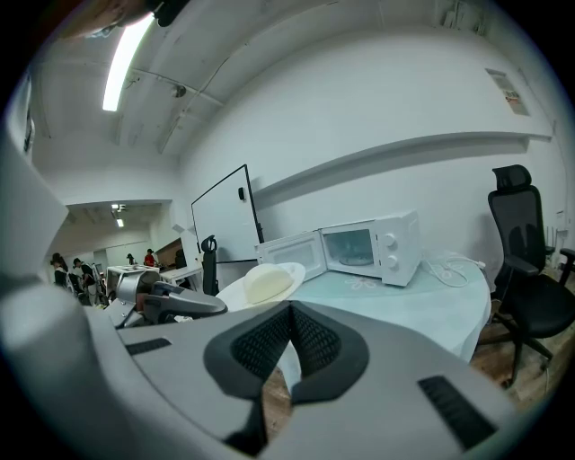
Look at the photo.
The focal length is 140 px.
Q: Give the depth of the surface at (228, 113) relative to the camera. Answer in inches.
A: 59.0
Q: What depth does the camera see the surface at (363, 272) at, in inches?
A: 22.0
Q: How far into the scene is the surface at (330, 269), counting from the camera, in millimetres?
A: 756
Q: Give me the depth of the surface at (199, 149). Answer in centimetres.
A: 194.2
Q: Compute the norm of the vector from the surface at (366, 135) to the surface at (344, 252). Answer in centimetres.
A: 87.8
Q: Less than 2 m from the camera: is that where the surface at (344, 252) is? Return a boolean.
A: true
